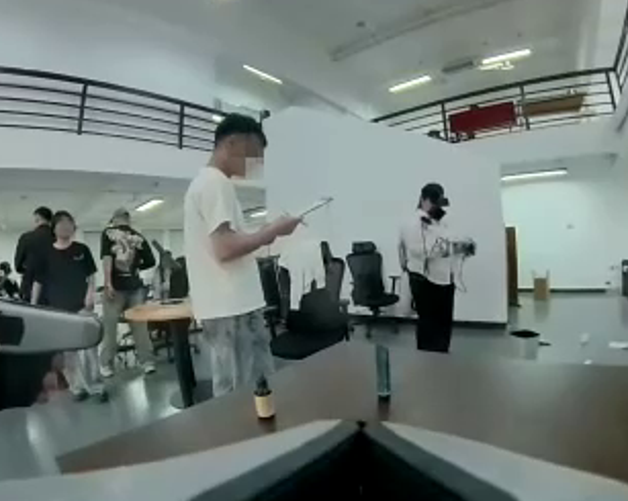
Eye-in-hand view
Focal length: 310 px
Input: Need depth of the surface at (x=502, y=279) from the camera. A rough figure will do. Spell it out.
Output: Three hundred eleven centimetres.
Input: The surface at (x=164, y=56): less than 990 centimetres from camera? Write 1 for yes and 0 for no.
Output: 1
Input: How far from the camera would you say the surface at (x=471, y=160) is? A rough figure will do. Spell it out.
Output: Three hundred thirty-two centimetres.
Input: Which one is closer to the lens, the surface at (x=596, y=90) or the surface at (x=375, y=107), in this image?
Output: The surface at (x=596, y=90).
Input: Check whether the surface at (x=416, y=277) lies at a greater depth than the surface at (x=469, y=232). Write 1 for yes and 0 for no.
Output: 0
